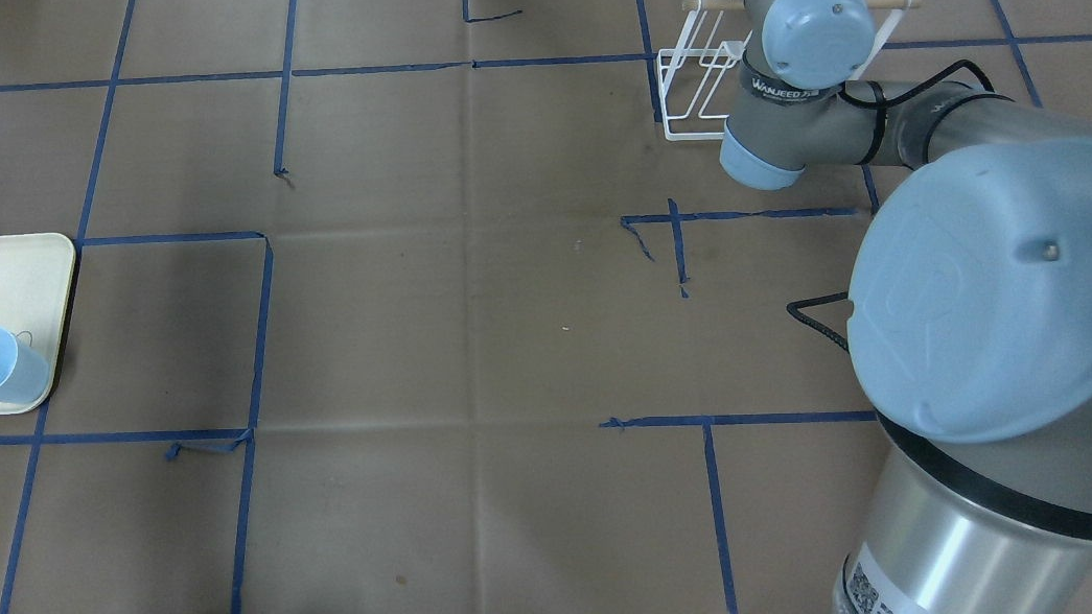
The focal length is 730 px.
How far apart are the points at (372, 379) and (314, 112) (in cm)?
37.1
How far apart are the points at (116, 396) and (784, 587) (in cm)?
72.9
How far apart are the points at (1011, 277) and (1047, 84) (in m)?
0.899
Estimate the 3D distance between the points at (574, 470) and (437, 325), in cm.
21.6
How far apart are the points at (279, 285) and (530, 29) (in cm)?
48.1
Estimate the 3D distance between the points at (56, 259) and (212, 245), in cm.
19.3
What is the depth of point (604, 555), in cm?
72.6
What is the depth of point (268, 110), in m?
0.975
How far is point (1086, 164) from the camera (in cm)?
25.6
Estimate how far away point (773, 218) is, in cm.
86.6
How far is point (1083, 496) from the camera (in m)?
0.268
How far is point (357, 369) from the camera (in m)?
0.820
